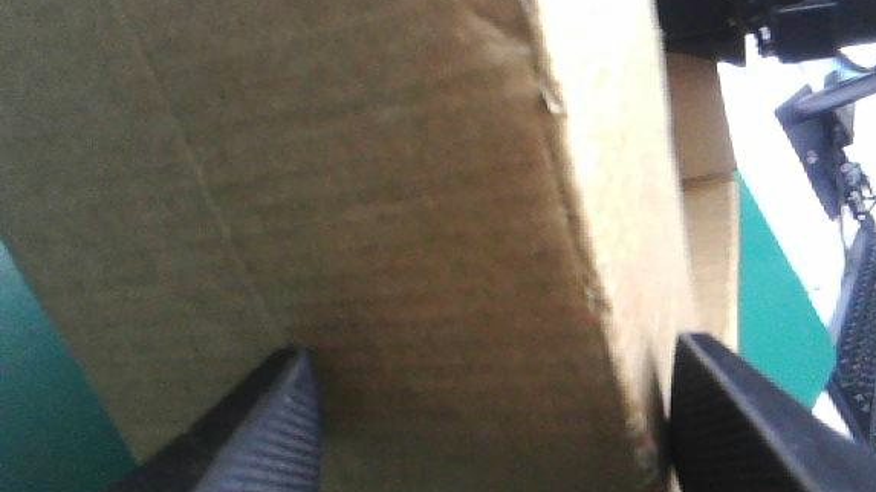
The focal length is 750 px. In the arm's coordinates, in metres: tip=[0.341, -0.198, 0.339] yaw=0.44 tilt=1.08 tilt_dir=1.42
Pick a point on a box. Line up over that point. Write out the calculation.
Box: pixel (338, 144)
Spot straight below the gripper: (493, 395)
Gap right in the image ≈ -0.040 m
Gap up in the image ≈ 0.026 m
Image right, in the arm's axes = (cos(yaw), sin(yaw)) = (cos(0.44), sin(0.44)) = (0.905, 0.426)
Image up, in the arm's axes = (-sin(yaw), cos(yaw)) = (-0.426, 0.905)
Move = gap right × image right + gap up × image up = -0.040 × (0.905, 0.426) + 0.026 × (-0.426, 0.905) = (-0.047, 0.006) m
New position = tip + move = (0.341, -0.198) + (-0.047, 0.006) = (0.294, -0.192) m
Length of the move = √((-0.047)² + 0.006²) = 0.047 m
Already lined up (within 0.02 m)? 0.047 ≥ 0.02, so no
